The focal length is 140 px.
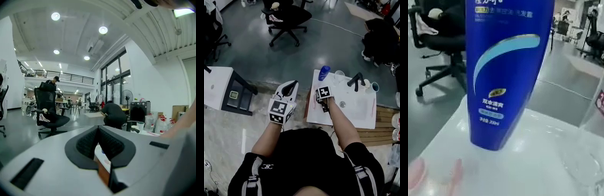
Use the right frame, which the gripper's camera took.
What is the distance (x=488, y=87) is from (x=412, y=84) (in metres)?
1.39

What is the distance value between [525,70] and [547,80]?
1.73 m

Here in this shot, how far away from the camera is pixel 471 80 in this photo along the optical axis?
0.12m

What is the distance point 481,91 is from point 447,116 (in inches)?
34.79

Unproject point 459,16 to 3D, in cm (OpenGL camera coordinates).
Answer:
(-27.6, 59.4, -98.7)

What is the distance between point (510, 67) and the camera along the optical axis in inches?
4.33

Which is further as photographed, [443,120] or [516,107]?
[443,120]

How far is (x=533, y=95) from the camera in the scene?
54.56 inches

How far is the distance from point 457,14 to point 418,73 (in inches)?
32.76

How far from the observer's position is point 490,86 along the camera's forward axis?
119 mm

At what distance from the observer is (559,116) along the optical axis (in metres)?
1.21

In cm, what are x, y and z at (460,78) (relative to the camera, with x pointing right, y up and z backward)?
(-34.3, 16.2, -112.1)

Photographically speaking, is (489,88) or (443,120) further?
(443,120)

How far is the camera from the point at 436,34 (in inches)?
31.49

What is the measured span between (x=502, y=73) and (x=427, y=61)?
6.463ft

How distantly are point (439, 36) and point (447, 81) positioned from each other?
576mm

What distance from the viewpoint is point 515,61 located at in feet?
0.35

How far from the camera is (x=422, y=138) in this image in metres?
0.71

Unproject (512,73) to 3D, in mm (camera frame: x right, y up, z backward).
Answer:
(5, 18, -112)

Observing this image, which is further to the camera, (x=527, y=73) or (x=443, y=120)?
(x=443, y=120)

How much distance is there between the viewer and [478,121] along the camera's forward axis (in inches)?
5.53
